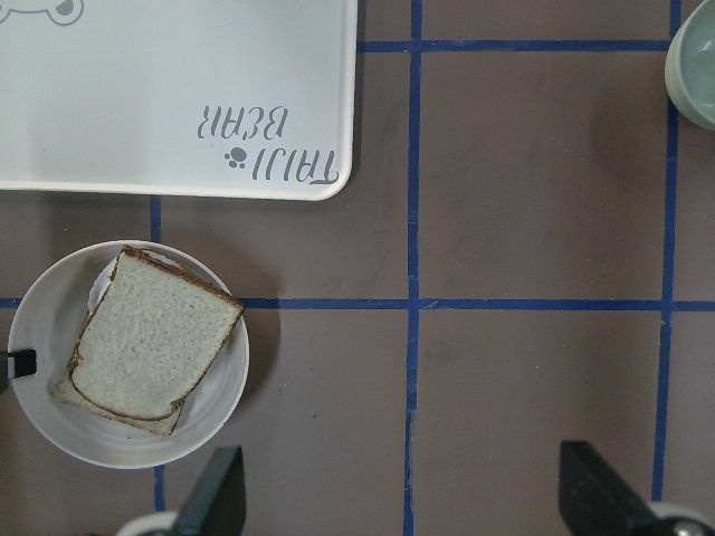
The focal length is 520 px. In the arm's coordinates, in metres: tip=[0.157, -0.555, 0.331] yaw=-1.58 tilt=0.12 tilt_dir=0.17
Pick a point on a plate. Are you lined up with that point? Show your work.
Plate: at (53, 307)
Spot straight below the gripper: (381, 329)
Offset right in the image ≈ -0.295 m
Offset up in the image ≈ 0.028 m
Image right, in the arm's axes = (cos(yaw), sin(yaw)) = (cos(-1.58), sin(-1.58)) = (-0.009, -1.000)
Image up, in the arm's axes = (-sin(yaw), cos(yaw)) = (1.000, -0.009)
Move = offset right × image right + offset up × image up = -0.295 × (-0.009, -1.000) + 0.028 × (1.000, -0.009) = (0.031, 0.295) m
Target = tip + move = (0.157, -0.555) + (0.031, 0.295) = (0.188, -0.260) m
Length of the move = √(0.031² + 0.295²) = 0.297 m
Lined up (within 0.02 m)? 0.297 ≥ 0.02, so no
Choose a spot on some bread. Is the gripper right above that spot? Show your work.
Bread: at (160, 324)
Spot straight below the gripper: (381, 329)
Offset right in the image ≈ -0.190 m
Offset up in the image ≈ 0.013 m
Image right, in the arm's axes = (cos(yaw), sin(yaw)) = (cos(-1.58), sin(-1.58)) = (-0.009, -1.000)
Image up, in the arm's axes = (-sin(yaw), cos(yaw)) = (1.000, -0.009)
Move = offset right × image right + offset up × image up = -0.190 × (-0.009, -1.000) + 0.013 × (1.000, -0.009) = (0.015, 0.190) m
Target = tip + move = (0.157, -0.555) + (0.015, 0.190) = (0.172, -0.365) m
Length of the move = √(0.015² + 0.190²) = 0.191 m
Lined up (within 0.02 m)? 0.191 ≥ 0.02, so no
